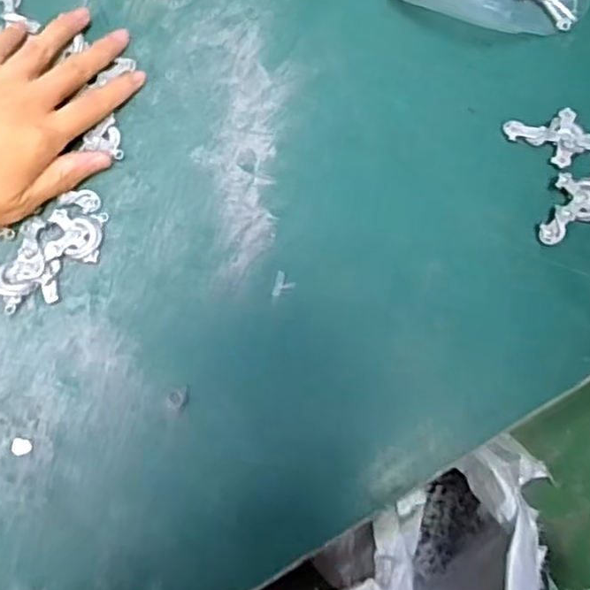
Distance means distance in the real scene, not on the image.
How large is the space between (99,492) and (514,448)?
2.552ft

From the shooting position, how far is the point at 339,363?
0.350 m

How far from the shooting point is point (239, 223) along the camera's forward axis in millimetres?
370

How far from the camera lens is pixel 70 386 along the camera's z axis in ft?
1.163

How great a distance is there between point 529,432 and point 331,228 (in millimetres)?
811

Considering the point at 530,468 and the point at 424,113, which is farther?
the point at 530,468

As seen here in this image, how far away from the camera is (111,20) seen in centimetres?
39.6

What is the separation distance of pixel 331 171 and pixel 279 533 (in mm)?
181

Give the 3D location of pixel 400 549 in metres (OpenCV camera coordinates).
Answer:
(0.100, 0.239, 0.711)

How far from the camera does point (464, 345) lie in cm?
34.9

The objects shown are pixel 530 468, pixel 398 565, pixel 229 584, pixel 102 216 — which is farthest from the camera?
pixel 530 468

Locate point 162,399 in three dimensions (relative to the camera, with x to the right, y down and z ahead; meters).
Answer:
(-0.066, 0.050, 0.351)

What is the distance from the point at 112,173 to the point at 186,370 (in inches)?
4.58

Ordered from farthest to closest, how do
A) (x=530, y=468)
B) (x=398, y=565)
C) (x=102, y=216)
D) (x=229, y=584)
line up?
(x=530, y=468), (x=398, y=565), (x=102, y=216), (x=229, y=584)

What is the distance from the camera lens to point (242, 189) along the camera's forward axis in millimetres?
373

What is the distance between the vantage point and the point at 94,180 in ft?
1.224

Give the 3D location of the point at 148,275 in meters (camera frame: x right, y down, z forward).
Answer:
(-0.078, -0.011, 0.364)

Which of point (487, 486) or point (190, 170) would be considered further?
point (487, 486)

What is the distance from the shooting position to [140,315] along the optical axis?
0.360 metres

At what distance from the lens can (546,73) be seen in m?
0.389

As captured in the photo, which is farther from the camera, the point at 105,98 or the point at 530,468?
the point at 530,468

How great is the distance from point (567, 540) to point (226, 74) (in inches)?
36.31

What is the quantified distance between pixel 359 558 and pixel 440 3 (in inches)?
23.55
